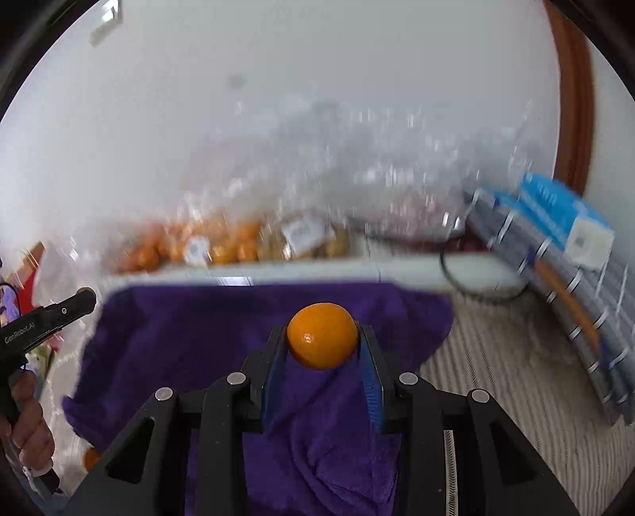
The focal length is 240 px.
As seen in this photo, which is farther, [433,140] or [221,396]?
[433,140]

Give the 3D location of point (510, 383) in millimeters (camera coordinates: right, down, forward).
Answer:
(155, 94, 141)

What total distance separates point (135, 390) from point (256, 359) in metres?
0.212

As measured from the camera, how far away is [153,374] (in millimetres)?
189

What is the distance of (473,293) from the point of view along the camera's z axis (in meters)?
0.198

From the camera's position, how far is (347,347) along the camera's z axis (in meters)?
0.107

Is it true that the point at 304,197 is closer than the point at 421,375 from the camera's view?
No

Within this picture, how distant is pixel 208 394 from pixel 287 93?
1.122ft

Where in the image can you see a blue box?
[564,210]

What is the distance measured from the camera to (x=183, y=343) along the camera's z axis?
0.218 meters

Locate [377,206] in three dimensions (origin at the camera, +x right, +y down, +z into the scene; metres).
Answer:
(0.059, -0.066, 0.248)

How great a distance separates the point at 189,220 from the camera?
34.1 centimetres

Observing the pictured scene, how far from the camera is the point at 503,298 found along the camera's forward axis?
0.672 ft

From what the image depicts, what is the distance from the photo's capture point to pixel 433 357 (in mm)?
179

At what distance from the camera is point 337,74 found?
245 mm

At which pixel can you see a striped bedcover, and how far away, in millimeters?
(516, 378), 142 millimeters

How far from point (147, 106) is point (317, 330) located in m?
0.430

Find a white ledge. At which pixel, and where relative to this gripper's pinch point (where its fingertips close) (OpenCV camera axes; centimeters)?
[318, 271], offset (-0.5, -3.5, 9.8)

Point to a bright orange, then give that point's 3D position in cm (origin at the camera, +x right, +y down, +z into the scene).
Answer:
[322,335], at (0.0, 3.0, 10.6)

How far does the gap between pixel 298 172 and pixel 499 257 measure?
0.257 metres

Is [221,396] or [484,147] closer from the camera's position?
[221,396]
